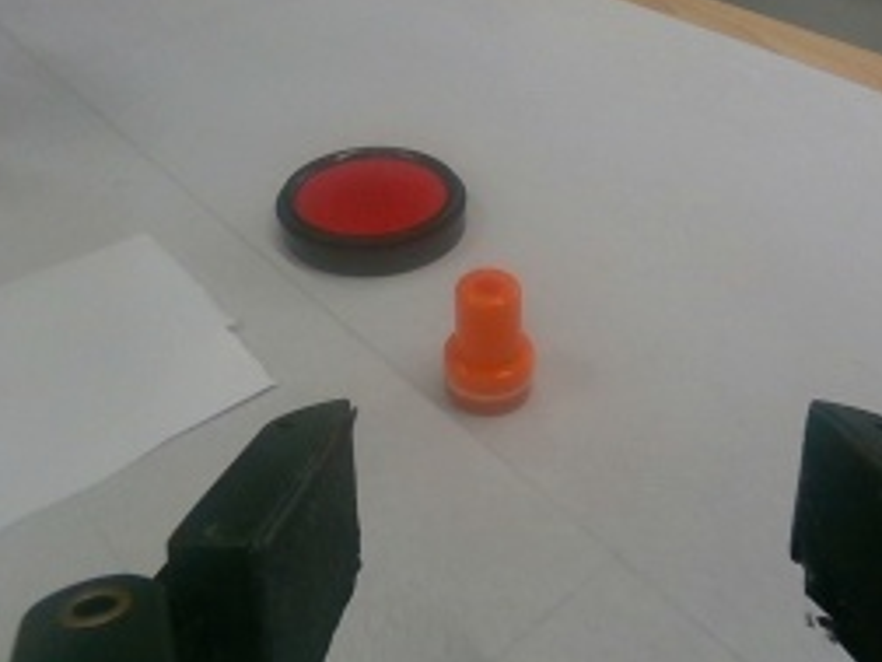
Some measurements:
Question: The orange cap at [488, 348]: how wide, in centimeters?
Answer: 2.4 centimeters

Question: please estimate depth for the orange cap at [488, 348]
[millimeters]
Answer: 208 millimeters

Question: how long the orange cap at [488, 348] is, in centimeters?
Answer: 3.9 centimeters

